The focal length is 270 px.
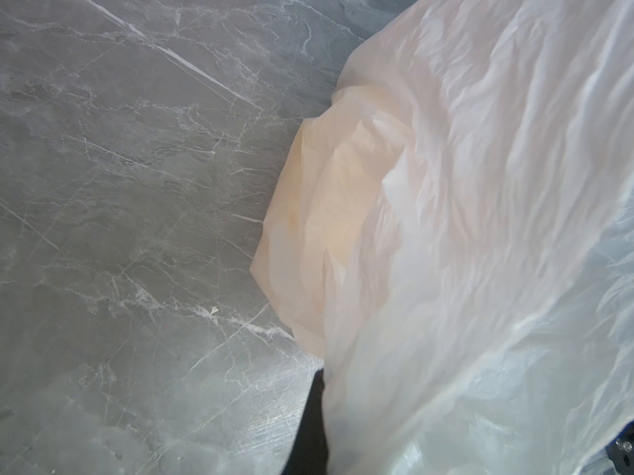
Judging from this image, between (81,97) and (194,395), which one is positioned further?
(81,97)

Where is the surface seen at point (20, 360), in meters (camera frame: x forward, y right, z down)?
(0.254, -0.264, 0.103)

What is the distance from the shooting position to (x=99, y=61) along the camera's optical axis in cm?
29.1

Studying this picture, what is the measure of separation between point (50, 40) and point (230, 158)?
22.0cm

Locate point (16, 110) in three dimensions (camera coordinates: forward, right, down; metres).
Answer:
(0.279, -0.299, -0.120)

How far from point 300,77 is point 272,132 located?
71 millimetres

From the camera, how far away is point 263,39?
0.307 meters

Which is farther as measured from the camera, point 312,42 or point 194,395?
point 312,42

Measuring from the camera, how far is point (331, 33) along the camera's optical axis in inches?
12.33

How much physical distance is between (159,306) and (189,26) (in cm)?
28.6

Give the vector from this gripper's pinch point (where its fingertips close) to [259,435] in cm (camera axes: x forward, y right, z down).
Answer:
(16.2, -5.8, 12.6)

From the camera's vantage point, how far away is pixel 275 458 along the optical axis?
10.10 inches

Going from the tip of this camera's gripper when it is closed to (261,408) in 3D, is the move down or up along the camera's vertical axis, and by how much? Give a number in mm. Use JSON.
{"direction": "down", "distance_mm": 104}

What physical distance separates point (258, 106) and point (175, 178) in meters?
0.114

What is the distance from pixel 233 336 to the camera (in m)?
0.267

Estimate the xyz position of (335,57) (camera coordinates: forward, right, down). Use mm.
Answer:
(310, 23, -199)

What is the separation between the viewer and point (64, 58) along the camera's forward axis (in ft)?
0.947

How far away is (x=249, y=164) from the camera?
0.945 ft

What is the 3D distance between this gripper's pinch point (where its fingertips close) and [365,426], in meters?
0.026

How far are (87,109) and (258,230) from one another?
0.689 feet

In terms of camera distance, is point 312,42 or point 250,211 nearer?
point 250,211

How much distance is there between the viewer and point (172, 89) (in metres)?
0.292

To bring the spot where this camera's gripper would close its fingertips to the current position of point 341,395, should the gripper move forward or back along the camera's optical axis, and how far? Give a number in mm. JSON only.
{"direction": "back", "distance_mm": 20}

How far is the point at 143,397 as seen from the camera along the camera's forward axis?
25.6 centimetres

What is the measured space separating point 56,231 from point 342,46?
1.149ft
